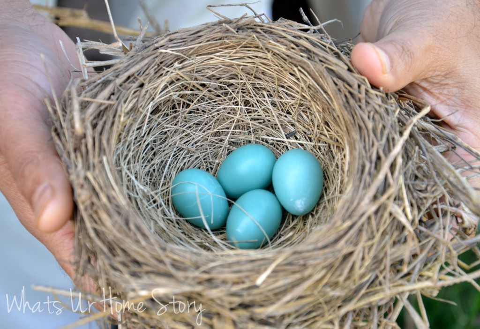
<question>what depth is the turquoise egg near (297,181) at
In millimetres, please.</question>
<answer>Around 207 millimetres</answer>
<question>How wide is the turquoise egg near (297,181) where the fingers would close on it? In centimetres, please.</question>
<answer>Around 2.1 centimetres</answer>
